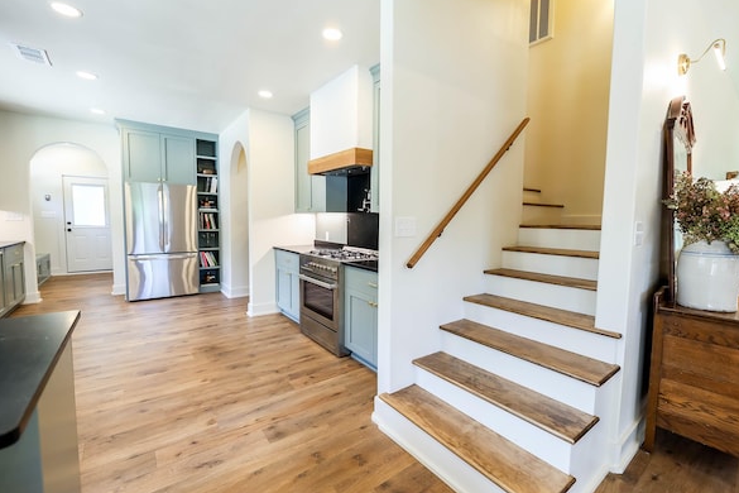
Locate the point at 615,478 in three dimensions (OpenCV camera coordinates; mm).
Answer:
(1258, 1179, 1683)

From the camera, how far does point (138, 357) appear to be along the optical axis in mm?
3139

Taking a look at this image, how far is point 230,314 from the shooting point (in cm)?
446

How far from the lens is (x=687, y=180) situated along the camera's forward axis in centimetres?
175

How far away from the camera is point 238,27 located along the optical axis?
7.84ft

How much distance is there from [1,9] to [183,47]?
1.04m

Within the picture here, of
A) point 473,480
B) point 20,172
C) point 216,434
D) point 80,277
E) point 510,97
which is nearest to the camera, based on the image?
point 473,480

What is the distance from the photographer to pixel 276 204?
4453mm

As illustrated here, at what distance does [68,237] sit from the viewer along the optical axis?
282 inches

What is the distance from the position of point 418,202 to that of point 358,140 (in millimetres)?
1267

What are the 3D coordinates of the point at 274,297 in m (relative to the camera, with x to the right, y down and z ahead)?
(-1.27, 0.69, 4.55)

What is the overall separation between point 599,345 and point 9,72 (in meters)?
5.47

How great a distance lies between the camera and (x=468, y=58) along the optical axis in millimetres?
2227

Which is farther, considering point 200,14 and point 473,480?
point 200,14

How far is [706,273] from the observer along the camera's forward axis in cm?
168

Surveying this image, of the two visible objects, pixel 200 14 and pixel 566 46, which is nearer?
pixel 200 14

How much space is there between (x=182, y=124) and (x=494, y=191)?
15.5 ft

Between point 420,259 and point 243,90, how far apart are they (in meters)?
2.86

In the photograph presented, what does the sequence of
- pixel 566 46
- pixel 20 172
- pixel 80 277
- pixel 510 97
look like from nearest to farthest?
pixel 510 97 → pixel 566 46 → pixel 20 172 → pixel 80 277

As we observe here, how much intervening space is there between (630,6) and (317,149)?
9.03ft

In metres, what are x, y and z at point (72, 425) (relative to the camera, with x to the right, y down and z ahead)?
(-1.00, 0.60, 1.17)

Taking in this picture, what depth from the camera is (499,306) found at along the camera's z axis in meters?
2.17

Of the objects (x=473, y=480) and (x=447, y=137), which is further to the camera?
(x=447, y=137)
